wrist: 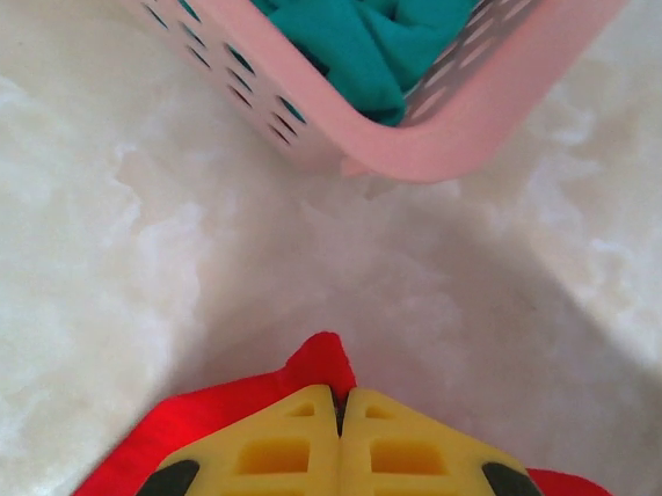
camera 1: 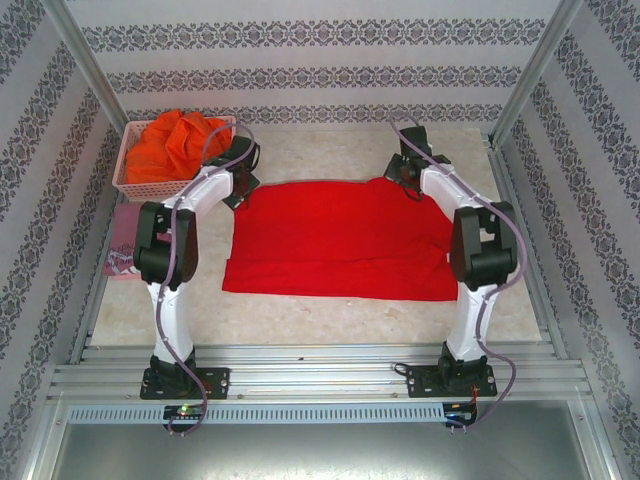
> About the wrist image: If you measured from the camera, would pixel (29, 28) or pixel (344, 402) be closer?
pixel (344, 402)
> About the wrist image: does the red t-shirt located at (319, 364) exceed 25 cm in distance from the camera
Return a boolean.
false
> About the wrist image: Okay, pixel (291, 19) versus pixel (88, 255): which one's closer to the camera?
pixel (291, 19)
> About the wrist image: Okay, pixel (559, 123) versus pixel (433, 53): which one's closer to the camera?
pixel (433, 53)
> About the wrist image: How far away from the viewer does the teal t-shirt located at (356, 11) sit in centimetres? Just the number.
9.6
